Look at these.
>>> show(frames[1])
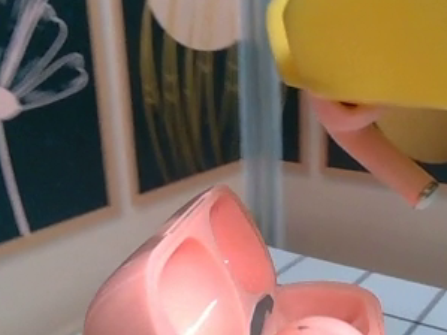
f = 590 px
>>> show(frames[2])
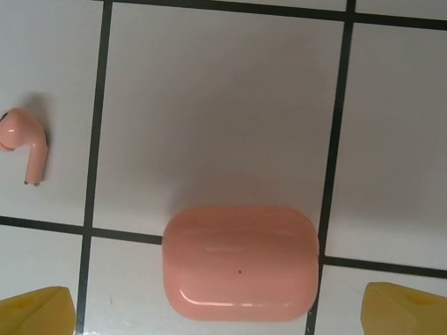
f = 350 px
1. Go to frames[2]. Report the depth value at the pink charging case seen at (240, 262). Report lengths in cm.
12.6 centimeters
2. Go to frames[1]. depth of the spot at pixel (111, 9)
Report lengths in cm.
67.2 centimeters
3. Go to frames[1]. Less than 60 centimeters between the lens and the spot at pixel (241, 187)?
no
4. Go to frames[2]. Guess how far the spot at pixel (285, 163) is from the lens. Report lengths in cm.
14.5 centimeters
